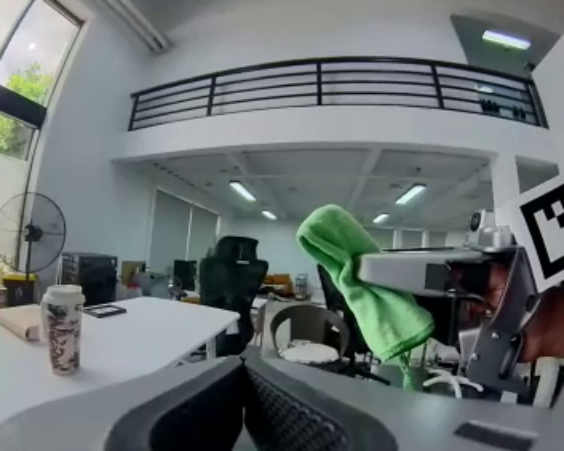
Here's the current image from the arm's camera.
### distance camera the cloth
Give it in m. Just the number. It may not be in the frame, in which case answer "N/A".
0.20

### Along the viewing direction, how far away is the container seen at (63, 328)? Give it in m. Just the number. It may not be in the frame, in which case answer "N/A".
0.34

